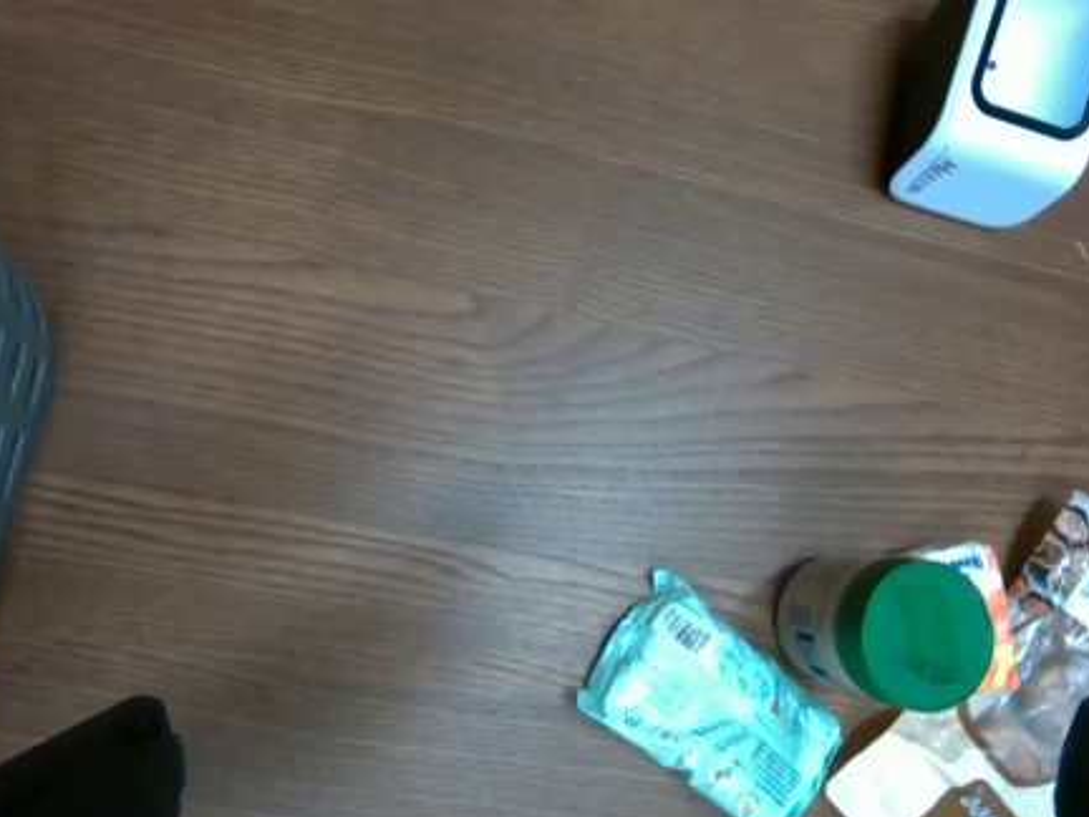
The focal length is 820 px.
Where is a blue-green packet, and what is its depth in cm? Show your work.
Pixel: (686, 692)
Endpoints: (616, 634), (822, 783)
Size in pixels = sqrt((822 - 616)^2 + (783 - 634)^2) = 254 px
Actual size ≈ 12.1 cm
Distance from the camera = focal length * actual size / size in pixels = 820 * 12.1 / 254 = 39.1 cm
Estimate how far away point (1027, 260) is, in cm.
48.7
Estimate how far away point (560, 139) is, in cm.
43.3
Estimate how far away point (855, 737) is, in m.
0.424
